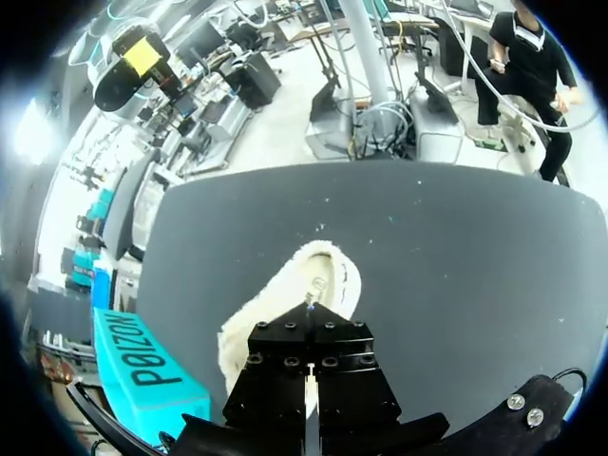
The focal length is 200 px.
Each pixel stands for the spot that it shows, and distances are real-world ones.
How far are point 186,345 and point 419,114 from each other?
1189 mm

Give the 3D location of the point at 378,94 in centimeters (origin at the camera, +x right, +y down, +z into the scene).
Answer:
(32.5, -65.4, 73.9)

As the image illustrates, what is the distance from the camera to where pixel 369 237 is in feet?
0.749

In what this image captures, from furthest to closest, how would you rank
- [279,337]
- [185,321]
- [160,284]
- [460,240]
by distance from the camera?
[160,284]
[185,321]
[460,240]
[279,337]

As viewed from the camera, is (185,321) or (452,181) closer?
(452,181)

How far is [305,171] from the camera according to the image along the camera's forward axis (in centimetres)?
29.7

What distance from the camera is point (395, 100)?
83.3 centimetres

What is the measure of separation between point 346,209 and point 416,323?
0.528 feet

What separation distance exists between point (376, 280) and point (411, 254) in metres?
0.050

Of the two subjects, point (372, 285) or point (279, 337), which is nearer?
point (279, 337)

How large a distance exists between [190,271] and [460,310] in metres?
0.431

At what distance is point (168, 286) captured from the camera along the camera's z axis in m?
0.357

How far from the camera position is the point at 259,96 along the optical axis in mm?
1678

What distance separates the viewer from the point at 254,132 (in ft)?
5.478

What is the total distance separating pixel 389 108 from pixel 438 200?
2.522ft

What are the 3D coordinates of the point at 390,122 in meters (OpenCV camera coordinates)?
(0.410, -0.561, 0.840)

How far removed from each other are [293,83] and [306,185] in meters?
2.209

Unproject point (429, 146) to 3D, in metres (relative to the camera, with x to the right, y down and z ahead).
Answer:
(0.575, -0.415, 0.771)

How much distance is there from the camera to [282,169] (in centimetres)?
31.8

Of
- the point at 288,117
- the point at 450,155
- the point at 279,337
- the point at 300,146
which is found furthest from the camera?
the point at 288,117

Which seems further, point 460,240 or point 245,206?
point 245,206

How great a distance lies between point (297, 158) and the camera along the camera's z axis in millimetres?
1329

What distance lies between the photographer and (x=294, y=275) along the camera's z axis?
200mm
